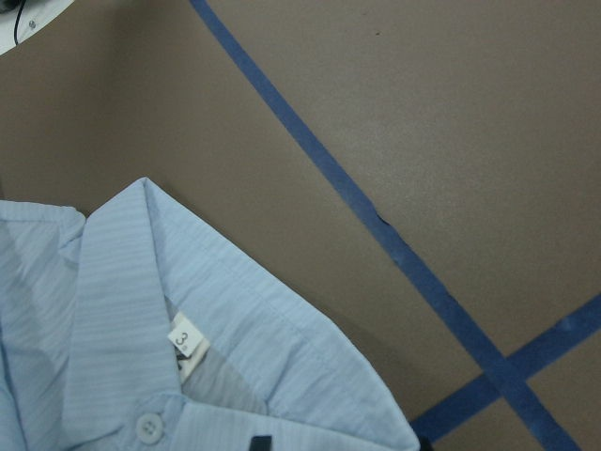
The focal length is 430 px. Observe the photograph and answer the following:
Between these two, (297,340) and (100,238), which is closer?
(297,340)

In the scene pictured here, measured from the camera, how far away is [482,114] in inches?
8.53

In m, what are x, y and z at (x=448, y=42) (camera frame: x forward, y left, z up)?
(0.244, -0.082, 0.102)

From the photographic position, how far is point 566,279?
16.9 cm

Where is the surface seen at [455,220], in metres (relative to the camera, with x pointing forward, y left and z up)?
(0.195, -0.069, 0.002)

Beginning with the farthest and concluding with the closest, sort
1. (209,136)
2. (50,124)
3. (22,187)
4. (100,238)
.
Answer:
1. (50,124)
2. (22,187)
3. (209,136)
4. (100,238)

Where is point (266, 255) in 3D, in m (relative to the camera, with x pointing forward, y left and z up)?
(0.213, 0.017, -0.015)

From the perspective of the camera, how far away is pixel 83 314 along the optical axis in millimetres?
218

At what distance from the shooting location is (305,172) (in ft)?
0.75

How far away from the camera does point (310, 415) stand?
0.553 ft

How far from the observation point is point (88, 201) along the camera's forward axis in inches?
10.29

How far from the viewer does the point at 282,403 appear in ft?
0.57

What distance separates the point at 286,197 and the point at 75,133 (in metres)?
0.17

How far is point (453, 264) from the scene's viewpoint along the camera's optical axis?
0.18 meters

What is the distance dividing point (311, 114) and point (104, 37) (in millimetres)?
199

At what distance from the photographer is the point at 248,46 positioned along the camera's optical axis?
0.29 metres

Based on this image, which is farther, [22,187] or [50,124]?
[50,124]

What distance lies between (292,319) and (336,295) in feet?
0.07

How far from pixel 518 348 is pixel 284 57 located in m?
0.21

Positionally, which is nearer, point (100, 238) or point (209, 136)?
point (100, 238)

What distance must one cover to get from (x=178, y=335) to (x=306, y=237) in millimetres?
75

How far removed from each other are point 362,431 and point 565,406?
71mm

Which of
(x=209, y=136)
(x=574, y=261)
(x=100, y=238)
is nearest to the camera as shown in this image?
(x=574, y=261)
